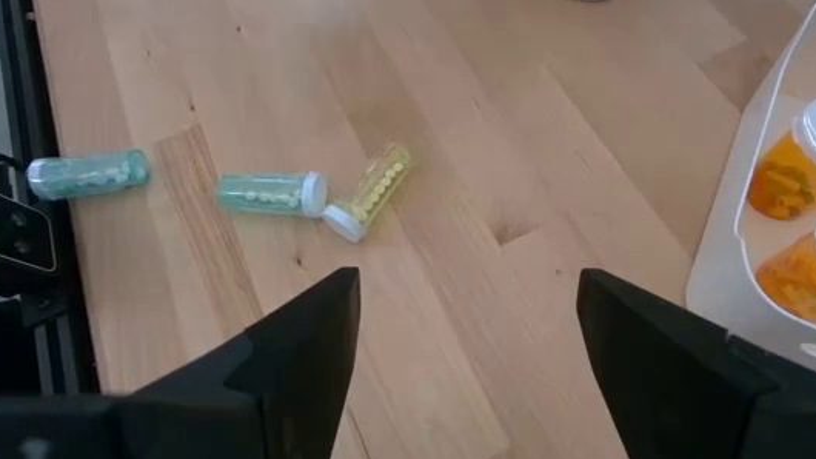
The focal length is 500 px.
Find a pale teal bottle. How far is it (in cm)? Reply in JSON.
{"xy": [65, 177], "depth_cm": 30.9}
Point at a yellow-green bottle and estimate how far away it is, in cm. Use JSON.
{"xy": [348, 214], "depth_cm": 28.6}
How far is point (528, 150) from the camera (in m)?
0.33
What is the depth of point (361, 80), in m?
0.36
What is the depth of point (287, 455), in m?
0.06
